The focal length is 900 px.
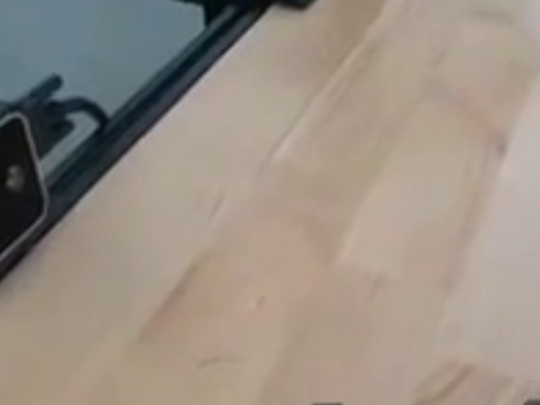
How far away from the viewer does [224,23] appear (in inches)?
19.22

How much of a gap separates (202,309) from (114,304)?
3.0 centimetres

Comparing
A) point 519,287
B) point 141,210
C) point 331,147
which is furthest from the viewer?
point 331,147

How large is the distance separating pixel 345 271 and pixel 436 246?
39 mm

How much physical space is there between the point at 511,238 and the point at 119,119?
177 millimetres

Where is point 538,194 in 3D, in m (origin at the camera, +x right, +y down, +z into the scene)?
(0.111, -0.003, 0.364)

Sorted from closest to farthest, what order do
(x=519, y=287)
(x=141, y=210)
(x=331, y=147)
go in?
1. (x=519, y=287)
2. (x=141, y=210)
3. (x=331, y=147)

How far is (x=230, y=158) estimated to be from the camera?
1.251 feet

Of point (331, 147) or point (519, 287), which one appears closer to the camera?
point (519, 287)

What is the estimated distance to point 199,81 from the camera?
1.434 feet

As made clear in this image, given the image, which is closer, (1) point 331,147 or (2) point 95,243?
(2) point 95,243

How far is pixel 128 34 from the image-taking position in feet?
7.383

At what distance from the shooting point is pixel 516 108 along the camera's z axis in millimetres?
421

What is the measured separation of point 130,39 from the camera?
2236mm

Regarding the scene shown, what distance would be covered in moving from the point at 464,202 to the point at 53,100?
163 mm

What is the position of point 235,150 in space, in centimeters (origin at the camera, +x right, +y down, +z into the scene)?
(-1.3, -2.1, 38.7)

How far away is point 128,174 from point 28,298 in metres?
0.078

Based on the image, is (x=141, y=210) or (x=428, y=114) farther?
(x=428, y=114)

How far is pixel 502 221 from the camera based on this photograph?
1.145ft

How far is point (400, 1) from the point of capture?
51.9cm

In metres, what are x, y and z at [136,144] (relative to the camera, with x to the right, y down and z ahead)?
(-0.055, -0.024, 0.390)

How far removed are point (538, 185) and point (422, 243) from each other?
6.7cm

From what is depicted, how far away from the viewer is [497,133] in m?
0.402
